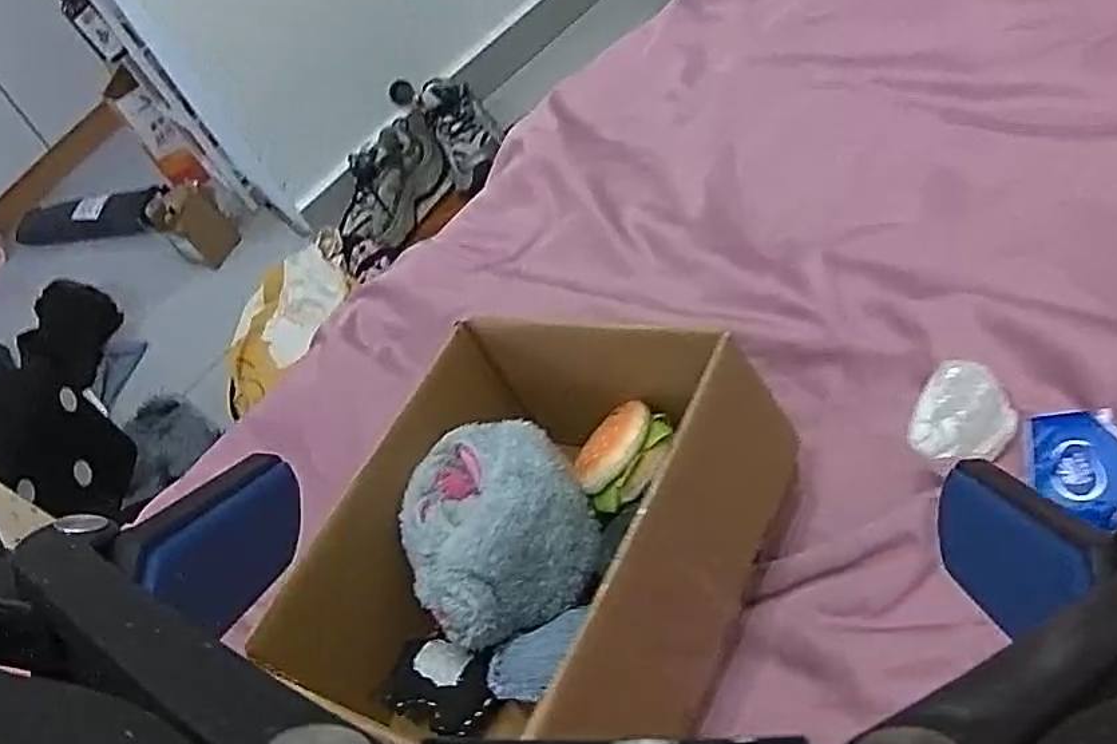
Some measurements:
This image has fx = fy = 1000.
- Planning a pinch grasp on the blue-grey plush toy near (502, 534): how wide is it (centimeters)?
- around 8.0 cm
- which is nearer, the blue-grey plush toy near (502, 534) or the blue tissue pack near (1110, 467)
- the blue tissue pack
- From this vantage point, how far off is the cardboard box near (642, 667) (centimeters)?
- around 32.1 cm
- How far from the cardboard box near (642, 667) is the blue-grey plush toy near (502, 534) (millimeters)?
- around 94 mm
